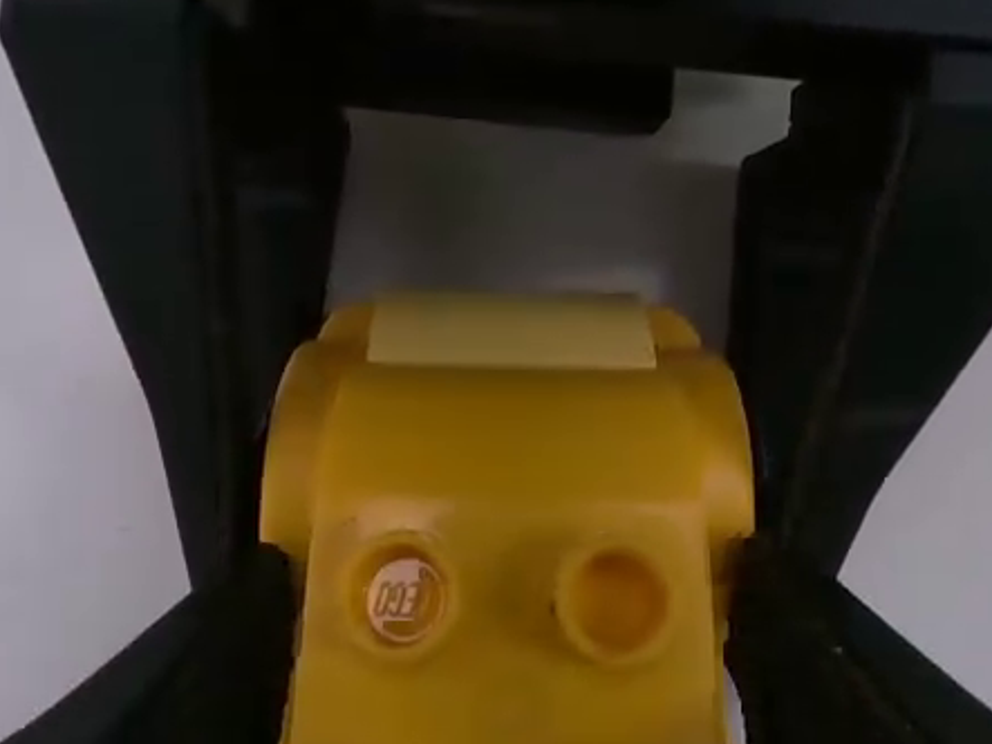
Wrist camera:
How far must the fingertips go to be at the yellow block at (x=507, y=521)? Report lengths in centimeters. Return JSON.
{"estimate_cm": 1.9}
